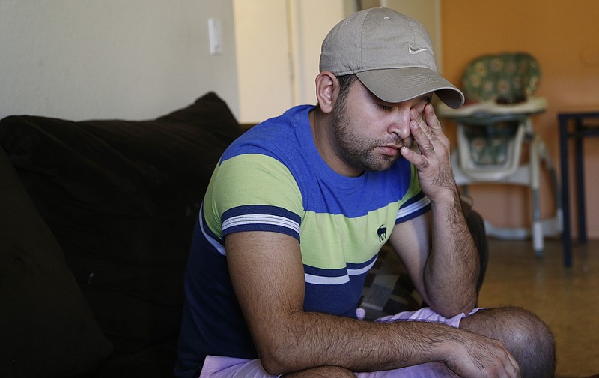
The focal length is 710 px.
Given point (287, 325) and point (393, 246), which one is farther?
point (393, 246)

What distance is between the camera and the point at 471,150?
4.18 meters

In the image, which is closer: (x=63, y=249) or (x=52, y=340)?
(x=52, y=340)

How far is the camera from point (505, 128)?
161 inches

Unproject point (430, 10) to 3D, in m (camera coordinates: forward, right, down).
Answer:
(4.29, 0.79, -1.07)

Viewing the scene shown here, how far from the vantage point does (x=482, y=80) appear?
4262 mm

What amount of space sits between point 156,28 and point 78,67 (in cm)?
41

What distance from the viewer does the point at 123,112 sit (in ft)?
6.80

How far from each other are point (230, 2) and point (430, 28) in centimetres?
187

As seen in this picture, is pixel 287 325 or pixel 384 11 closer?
pixel 287 325

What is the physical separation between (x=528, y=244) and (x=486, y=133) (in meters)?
0.70

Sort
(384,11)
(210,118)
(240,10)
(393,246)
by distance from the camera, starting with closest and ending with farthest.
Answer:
(384,11) < (393,246) < (210,118) < (240,10)

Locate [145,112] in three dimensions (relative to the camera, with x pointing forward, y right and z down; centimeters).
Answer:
(218, -47, -23)

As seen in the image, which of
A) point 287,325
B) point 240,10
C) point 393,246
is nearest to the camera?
point 287,325

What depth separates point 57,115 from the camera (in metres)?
1.81

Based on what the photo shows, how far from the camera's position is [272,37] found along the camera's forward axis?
12.5 ft

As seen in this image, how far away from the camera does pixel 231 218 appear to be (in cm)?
117

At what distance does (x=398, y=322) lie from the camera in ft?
4.05

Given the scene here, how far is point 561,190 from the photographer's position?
152 inches

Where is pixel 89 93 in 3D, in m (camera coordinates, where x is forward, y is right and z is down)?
(1.92, -0.57, -0.26)

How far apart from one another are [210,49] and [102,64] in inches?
25.1

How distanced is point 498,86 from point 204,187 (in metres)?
2.92

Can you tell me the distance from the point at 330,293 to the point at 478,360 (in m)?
0.29
